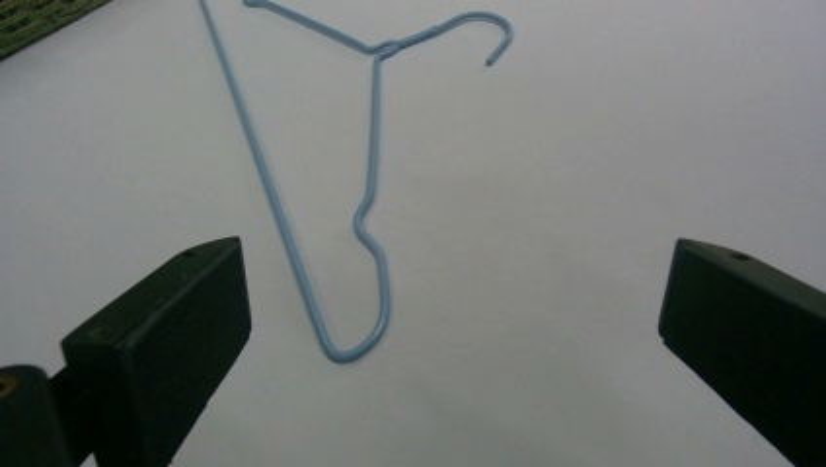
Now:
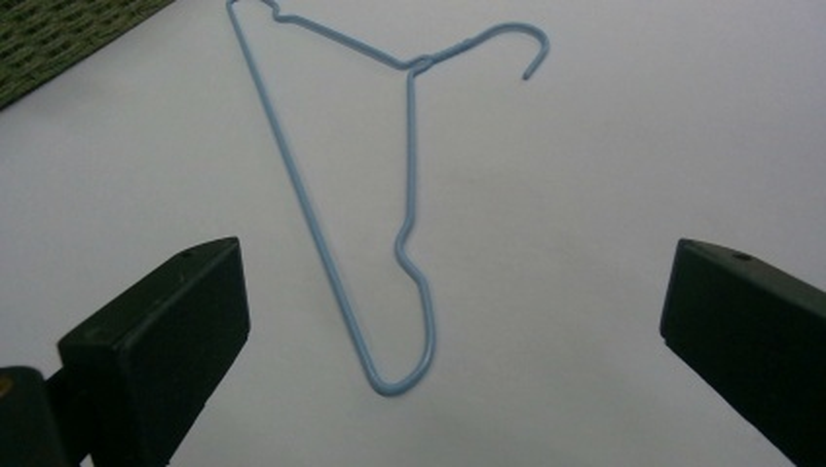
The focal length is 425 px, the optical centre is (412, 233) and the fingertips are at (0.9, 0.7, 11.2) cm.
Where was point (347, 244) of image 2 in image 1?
[307, 218]
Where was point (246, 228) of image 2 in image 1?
[212, 207]
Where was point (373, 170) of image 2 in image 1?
[335, 148]
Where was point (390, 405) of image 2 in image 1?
[343, 372]
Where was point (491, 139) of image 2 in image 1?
[454, 121]
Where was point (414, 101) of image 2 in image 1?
[380, 84]
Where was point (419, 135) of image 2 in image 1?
[383, 116]
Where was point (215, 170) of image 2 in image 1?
[180, 148]
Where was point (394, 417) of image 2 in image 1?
[346, 383]
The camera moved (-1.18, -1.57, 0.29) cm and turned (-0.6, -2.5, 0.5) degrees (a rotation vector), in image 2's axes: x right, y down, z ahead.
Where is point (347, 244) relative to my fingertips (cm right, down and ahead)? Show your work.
Match in image 1: (307, 218)
Lens distortion: small
With the camera's turn undone = (307, 218) rotated by (0.6, 2.5, -0.5) degrees = (326, 215)
Shift in y = 215 - 244 = -29 px
Pixels from centre = 215 - 233 = -18 px
Depth = (focal length × move down - pixels from centre × move ahead) / shift = (425 × (-1.57) - (-18) × 0.29) / (-29) = (-667.25 - (-5.22)) / (-29) = -662.03 / (-29) = 22.8 cm
Right of the camera = (x - centre x) × depth / focal length = (347 - 412) × 22.8 / 425 = -3.5 cm
Down from the camera = (y - centre y) × depth / focal length = (244 - 233) × 22.8 / 425 = 0.6 cm
Offset = (right, down, depth) - fingertips = (-3.5, 0.6, 22.8) - (0.9, 0.7, 11.2) = (-4.4, -0.1, 11.6) cm
Is that point where the fingertips would close? no
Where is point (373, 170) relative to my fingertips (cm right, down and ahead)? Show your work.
Match in image 1: (335, 148)
Lens distortion: small
With the camera's turn undone = (335, 148) rotated by (0.6, 2.5, -0.5) degrees = (353, 145)
Shift in y = 145 - 170 = -25 px
Pixels from centre = 145 - 233 = -88 px
Depth = (focal length × move down - pixels from centre × move ahead) / shift = (425 × (-1.57) - (-88) × 0.29) / (-25) = (-667.25 - (-25.52)) / (-25) = -641.73 / (-25) = 25.7 cm
Right of the camera = (x - centre x) × depth / focal length = (373 - 412) × 25.7 / 425 = -2.4 cm
Down from the camera = (y - centre y) × depth / focal length = (170 - 233) × 25.7 / 425 = -3.8 cm
Offset = (right, down, depth) - fingertips = (-2.4, -3.8, 25.7) - (0.9, 0.7, 11.2) = (-3.3, -4.5, 14.5) cm
Is that point where the fingertips would close? no
